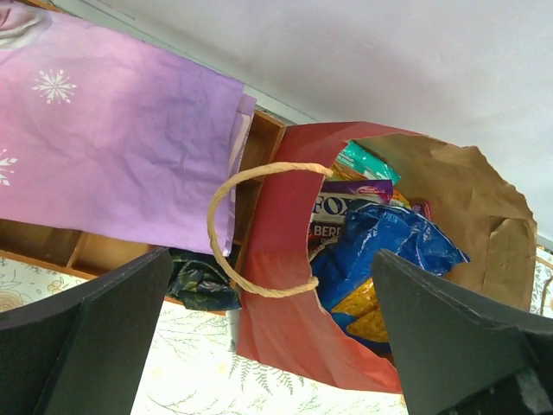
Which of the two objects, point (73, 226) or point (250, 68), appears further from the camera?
point (250, 68)

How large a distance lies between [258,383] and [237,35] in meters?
0.45

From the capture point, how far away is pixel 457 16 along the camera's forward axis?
0.30m

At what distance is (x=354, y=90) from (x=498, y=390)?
0.43 metres

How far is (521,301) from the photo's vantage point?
37.2 centimetres

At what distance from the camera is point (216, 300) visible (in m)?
0.37

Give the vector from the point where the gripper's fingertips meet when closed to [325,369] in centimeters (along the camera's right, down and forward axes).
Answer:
(4.1, 10.9, 12.2)

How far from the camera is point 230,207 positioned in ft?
1.20

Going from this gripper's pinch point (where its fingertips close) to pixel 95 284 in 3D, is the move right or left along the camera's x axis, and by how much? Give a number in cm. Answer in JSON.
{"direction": "left", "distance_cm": 5.1}

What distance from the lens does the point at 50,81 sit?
0.31m

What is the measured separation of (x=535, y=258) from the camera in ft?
1.17

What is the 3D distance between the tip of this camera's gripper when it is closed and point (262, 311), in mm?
208

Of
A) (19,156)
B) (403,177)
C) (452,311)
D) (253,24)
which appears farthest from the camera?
(403,177)

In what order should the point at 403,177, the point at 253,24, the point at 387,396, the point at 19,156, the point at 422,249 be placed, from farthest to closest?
the point at 387,396, the point at 403,177, the point at 253,24, the point at 422,249, the point at 19,156

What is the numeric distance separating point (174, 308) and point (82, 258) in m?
0.12

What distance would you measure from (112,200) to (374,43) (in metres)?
0.31

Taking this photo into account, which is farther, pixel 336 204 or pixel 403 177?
pixel 403 177

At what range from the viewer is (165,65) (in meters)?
0.37

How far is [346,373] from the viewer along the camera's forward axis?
250mm

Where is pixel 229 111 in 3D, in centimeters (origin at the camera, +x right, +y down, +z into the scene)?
(-5.9, -12.0, 40.1)

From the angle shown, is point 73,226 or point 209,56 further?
point 209,56

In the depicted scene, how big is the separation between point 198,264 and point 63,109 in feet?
0.66

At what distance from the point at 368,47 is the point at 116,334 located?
37.4 centimetres

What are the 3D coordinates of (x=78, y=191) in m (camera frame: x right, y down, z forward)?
(-0.182, -0.019, 0.302)

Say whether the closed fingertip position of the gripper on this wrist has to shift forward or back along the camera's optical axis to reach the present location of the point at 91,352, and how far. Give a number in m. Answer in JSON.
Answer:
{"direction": "back", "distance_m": 0.064}

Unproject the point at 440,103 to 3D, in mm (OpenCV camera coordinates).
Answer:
(205, -138, 423)

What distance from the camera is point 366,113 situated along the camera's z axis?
0.49 m
